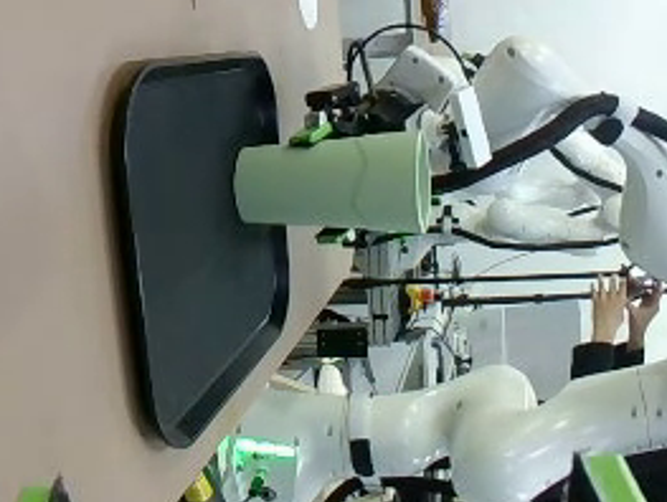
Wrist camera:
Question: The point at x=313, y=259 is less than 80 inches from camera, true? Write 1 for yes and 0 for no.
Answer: 1

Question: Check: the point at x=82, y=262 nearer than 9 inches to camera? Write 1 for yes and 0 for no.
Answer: 0

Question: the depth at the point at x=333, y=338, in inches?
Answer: 112.2 inches.

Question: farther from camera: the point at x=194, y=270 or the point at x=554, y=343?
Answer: The point at x=554, y=343.

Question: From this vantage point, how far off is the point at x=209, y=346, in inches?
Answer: 27.8 inches.

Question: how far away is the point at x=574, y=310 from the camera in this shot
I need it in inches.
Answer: 108.5 inches.

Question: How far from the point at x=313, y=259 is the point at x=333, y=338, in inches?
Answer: 71.2 inches.

